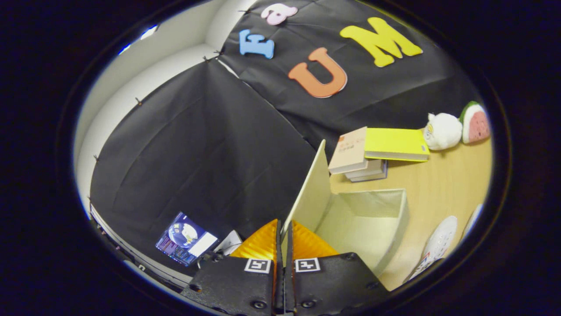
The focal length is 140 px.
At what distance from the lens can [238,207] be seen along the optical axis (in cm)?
84.7

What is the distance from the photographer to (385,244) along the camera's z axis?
23.0 centimetres

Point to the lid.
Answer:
(311,192)

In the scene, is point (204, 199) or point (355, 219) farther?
point (204, 199)

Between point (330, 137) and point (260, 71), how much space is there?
0.733m

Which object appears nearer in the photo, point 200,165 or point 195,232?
point 195,232

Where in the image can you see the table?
[451, 184]

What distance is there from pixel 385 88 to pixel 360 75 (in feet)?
0.476

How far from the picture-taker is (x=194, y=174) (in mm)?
741

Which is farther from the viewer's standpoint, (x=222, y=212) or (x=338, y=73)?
(x=222, y=212)

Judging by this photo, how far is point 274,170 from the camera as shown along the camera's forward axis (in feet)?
3.093

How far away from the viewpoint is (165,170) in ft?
2.128

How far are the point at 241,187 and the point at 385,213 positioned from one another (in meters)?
0.806

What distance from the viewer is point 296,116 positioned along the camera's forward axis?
93.3 centimetres

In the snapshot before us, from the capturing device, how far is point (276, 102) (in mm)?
923

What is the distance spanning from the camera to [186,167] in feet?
2.356

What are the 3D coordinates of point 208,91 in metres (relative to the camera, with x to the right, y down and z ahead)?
(-0.556, -0.587, 0.793)

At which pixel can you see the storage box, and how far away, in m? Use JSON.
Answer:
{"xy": [372, 228], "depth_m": 0.307}

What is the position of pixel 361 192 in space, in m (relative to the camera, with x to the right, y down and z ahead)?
(0.187, 0.088, 0.299)

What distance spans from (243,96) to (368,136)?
0.860m
